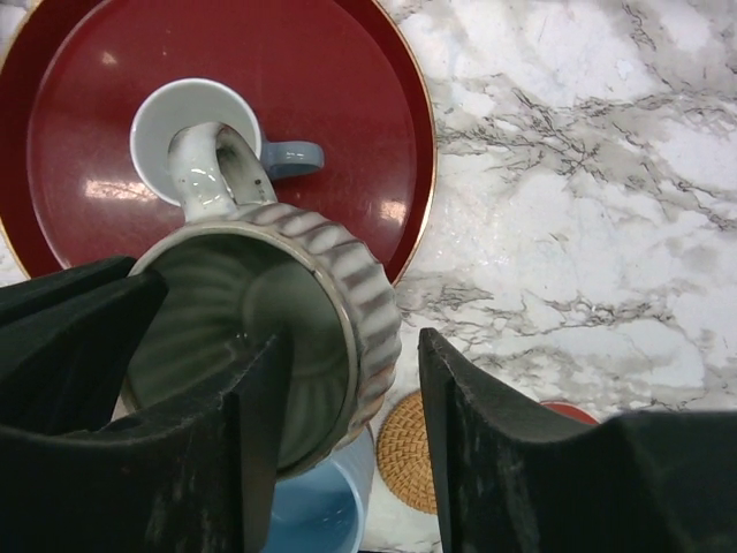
| the light blue cup seen at column 320, row 506 L/R of the gripper | left |
| the woven tan coaster seen at column 403, row 454 L/R of the gripper | right |
| the woven tan coaster seen at column 403, row 454 offset from the gripper tips along pointing direction | 3.8 cm |
